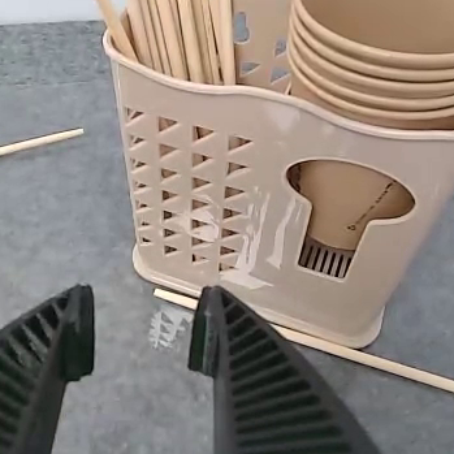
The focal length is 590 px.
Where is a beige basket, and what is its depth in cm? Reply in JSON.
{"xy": [221, 216], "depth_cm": 27.4}
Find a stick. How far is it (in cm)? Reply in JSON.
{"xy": [27, 145], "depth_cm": 41.9}
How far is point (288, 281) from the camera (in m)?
0.292
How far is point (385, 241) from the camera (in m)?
0.243
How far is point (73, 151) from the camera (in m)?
0.416
